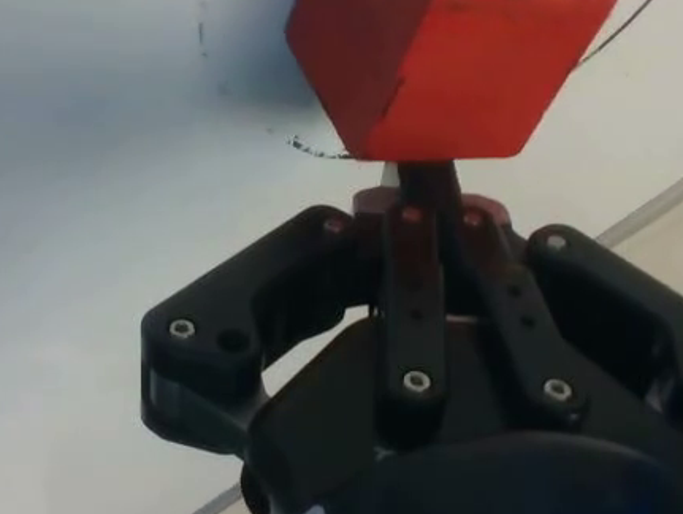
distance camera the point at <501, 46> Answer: It's roughly 21.1 centimetres from the lens.
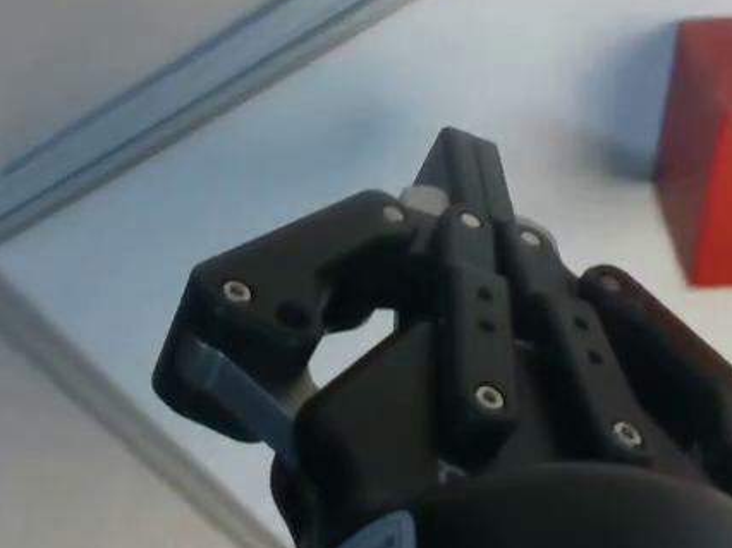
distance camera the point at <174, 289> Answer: It's roughly 34.6 centimetres from the lens.
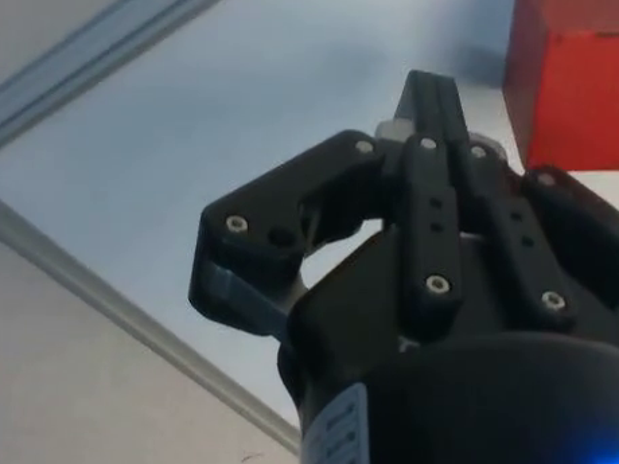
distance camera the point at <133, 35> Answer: It's roughly 29.0 centimetres from the lens.
